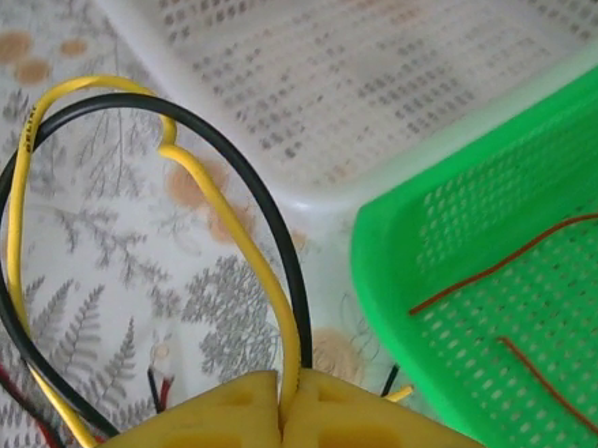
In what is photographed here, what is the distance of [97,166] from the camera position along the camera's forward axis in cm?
36.1

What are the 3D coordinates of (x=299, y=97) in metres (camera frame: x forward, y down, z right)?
(0.393, -0.095, 0.000)

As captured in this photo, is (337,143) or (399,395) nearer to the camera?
(399,395)

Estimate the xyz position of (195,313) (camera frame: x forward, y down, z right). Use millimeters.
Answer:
(310, 52, -60)

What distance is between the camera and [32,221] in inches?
13.26

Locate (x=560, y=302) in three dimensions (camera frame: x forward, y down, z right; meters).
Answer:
(0.319, 0.046, 0.153)

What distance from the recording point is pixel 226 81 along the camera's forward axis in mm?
400

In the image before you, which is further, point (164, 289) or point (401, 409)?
point (164, 289)

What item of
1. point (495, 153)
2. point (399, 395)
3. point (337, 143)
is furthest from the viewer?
point (337, 143)

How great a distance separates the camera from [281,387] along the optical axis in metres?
0.085

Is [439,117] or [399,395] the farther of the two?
[439,117]

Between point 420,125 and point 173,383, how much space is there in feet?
0.781

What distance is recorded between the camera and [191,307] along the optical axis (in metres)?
0.312

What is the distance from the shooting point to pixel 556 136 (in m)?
0.304

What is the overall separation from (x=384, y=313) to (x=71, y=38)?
14.26 inches

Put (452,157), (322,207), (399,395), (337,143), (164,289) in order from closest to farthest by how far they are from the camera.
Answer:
(322,207) → (452,157) → (399,395) → (164,289) → (337,143)

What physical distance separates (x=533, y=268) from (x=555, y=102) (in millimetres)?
105

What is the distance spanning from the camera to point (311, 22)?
1.433 feet

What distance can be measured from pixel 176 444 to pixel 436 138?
208 mm

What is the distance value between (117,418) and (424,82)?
1.021 feet

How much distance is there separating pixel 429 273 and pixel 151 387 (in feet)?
0.550

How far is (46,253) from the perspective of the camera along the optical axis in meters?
0.326

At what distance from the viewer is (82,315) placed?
1.007ft
